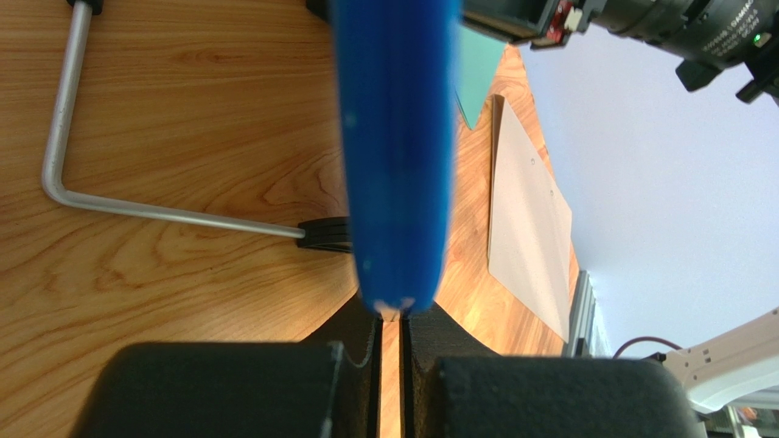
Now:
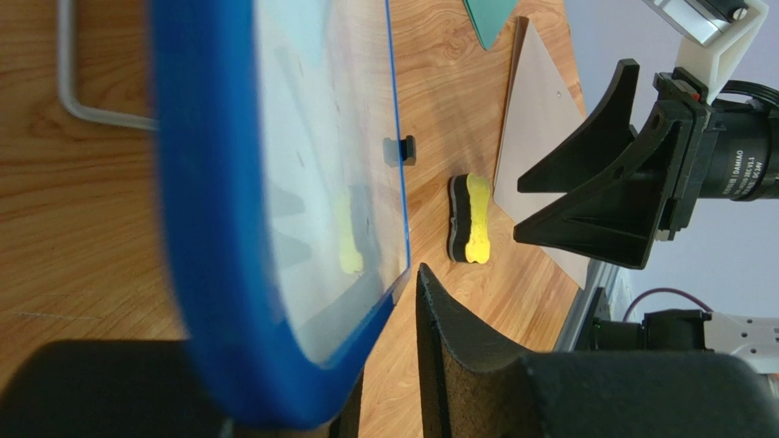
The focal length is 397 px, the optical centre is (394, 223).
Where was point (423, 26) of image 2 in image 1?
hidden
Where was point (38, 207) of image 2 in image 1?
[101, 365]
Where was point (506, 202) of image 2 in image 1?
[499, 270]
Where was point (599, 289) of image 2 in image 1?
[580, 340]
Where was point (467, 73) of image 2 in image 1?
[458, 154]
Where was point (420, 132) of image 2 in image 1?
hidden
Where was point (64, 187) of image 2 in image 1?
[125, 338]
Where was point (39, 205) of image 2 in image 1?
[102, 362]
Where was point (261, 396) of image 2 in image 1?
on the gripper
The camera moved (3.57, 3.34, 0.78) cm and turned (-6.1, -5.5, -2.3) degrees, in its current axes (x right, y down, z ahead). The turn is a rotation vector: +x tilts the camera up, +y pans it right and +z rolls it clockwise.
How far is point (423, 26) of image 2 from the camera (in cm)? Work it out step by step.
In image 1: hidden, so can't triangulate
Estimated depth ~ 31.4 cm
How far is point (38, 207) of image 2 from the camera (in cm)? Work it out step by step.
In image 1: (101, 365)
Lens distortion: small
Corrected for the turn = (101, 365) rotated by (6.1, 5.5, 2.3) degrees = (159, 302)
Shift in x = 159 - 38 = 121 px
Pixels from centre = 159 - 394 = -235 px
Depth = (focal length * move right - pixels from centre * move ahead) / shift = (397 * 3.57 - (-235) * 0.78) / 121 = (1417.29 - (-183.3)) / 121 = 1600.59 / 121 = 13.2 cm
